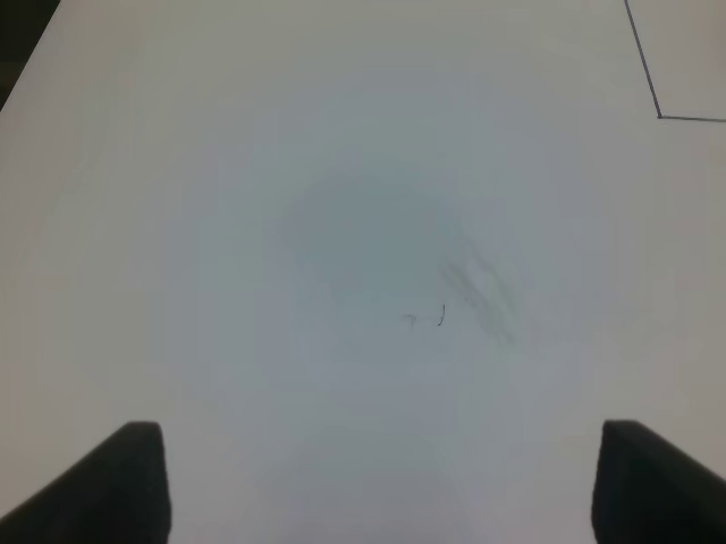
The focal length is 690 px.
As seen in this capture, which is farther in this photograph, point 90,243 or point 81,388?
point 90,243

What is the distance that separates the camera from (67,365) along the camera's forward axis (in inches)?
14.87

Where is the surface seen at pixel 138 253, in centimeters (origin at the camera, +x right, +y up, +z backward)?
(-13.5, 0.9, -42.0)

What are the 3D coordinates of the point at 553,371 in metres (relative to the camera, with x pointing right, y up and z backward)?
(0.104, -0.056, -0.377)

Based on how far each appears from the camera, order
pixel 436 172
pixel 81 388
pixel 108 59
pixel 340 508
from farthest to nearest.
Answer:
1. pixel 108 59
2. pixel 436 172
3. pixel 81 388
4. pixel 340 508

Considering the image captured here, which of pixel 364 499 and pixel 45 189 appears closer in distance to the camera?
pixel 364 499

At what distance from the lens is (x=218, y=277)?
0.411 meters

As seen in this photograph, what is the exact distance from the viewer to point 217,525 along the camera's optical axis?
33.1 cm

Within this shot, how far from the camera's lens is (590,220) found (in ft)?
1.431

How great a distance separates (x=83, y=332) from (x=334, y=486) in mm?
166

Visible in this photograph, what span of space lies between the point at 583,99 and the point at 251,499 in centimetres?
35.5

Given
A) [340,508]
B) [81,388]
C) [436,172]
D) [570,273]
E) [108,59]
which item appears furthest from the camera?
[108,59]

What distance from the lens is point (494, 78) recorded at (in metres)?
0.511

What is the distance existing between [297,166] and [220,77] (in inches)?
4.19

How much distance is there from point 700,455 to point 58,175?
0.414 meters

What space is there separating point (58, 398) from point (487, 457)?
22.5 centimetres

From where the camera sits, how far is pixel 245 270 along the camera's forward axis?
0.414 meters

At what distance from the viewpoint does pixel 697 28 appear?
54.6cm

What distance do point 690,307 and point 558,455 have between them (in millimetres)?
125

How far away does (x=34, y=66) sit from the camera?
0.517 m

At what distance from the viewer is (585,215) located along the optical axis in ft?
1.438

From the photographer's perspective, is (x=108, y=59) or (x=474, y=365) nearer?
(x=474, y=365)

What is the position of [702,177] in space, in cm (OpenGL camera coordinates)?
(22.4, 6.0, -45.7)
